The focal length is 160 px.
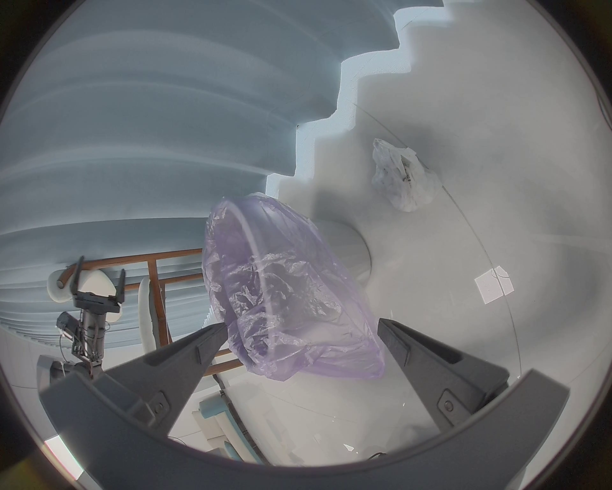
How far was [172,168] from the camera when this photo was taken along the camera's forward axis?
12.29 inches

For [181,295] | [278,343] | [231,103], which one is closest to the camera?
[278,343]

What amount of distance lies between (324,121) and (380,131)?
17.0 centimetres

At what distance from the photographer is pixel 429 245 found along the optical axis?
0.23 metres

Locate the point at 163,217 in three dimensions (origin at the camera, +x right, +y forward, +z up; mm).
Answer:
(-366, 341, 70)

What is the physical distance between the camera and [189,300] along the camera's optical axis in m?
0.99

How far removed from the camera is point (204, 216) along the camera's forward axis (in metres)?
0.41

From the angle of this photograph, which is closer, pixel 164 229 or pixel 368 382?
pixel 368 382

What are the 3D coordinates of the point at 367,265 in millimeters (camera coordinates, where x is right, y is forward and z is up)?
(117, 300, -39)

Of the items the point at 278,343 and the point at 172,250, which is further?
the point at 172,250

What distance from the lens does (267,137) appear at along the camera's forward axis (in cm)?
34.0

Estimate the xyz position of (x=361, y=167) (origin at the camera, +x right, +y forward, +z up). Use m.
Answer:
(0.114, 0.308, 0.157)

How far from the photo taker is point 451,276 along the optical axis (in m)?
0.20

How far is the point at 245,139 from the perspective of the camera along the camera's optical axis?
306mm

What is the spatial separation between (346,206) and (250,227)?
0.816 feet

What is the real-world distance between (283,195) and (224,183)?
17.7cm

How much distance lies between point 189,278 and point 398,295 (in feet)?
2.99

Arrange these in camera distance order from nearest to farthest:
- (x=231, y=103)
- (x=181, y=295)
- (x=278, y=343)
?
(x=278, y=343) < (x=231, y=103) < (x=181, y=295)

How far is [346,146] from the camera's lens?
1.081 feet

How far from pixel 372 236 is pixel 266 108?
14.35 inches

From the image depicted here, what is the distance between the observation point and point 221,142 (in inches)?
10.76

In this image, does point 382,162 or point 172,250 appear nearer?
point 382,162

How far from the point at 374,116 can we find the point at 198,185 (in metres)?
0.45
